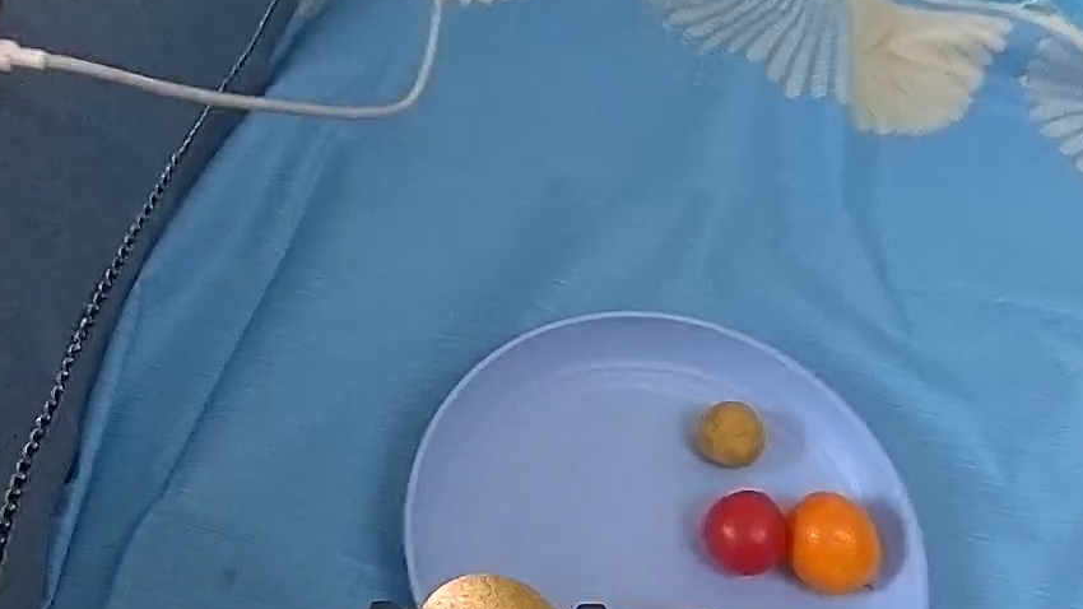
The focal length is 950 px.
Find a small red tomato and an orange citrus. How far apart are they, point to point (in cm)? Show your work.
Small red tomato: pixel (743, 525), depth ≈ 33.7 cm
Orange citrus: pixel (835, 543), depth ≈ 33.3 cm
Gap across the image ≈ 3.6 cm
Depth gap = 33.7 − 33.3 = 0.4 cm
Distance = √(gap across the image² + depth gap²) = √(3.6² + 0.4²) = 3.6 cm
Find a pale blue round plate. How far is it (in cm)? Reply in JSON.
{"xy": [558, 473], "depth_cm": 35.6}
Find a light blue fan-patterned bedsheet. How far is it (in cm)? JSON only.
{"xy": [919, 157], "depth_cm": 50.7}
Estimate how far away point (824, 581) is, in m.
0.335
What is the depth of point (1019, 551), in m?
0.372
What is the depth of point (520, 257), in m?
0.419
